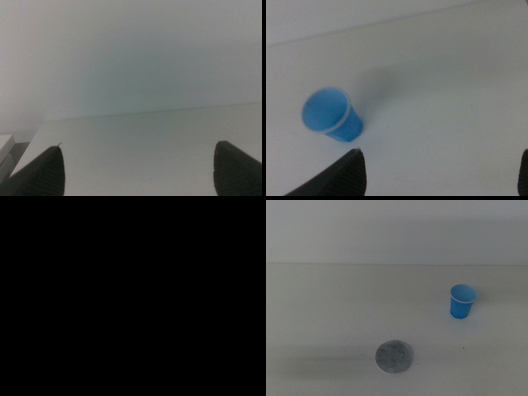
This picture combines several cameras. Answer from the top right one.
[INFO] sensor-to-cup at [331, 114] distance: 42 cm
[INFO] the cup at [331, 114] left/right of gripper: Left
